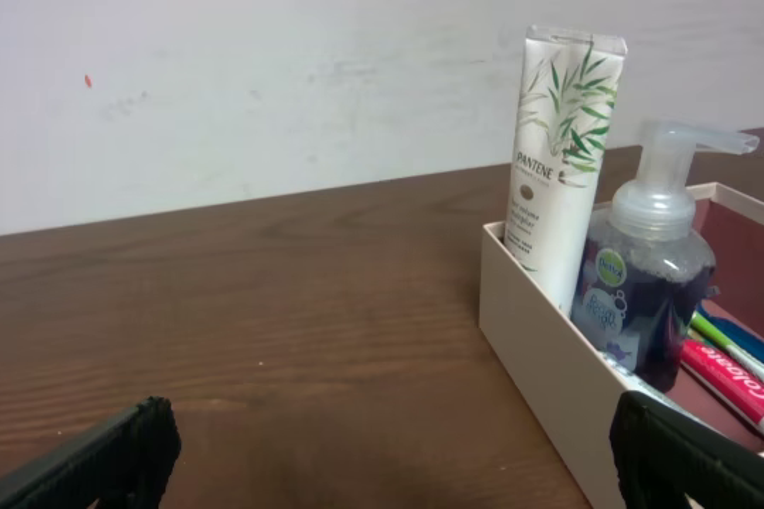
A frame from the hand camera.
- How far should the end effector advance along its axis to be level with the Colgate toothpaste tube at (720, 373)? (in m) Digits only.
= 0.15
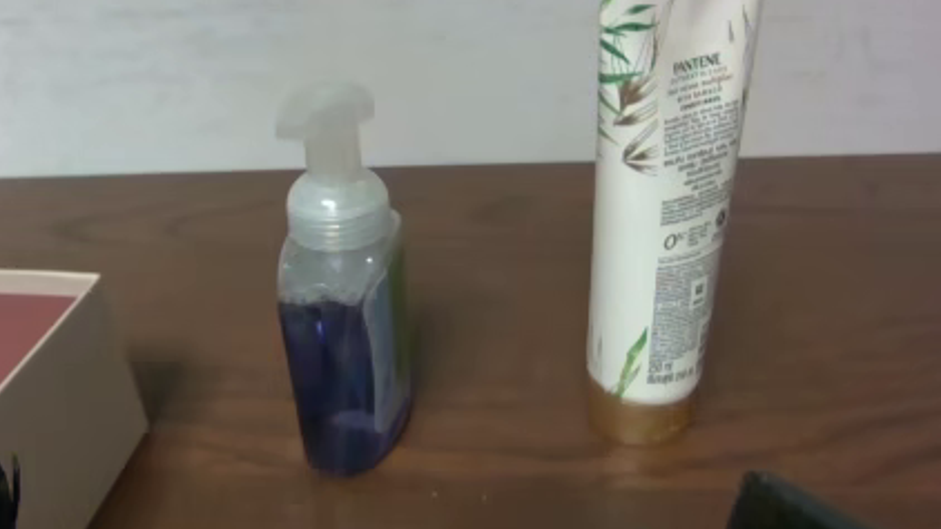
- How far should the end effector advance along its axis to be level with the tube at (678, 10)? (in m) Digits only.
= 0.18
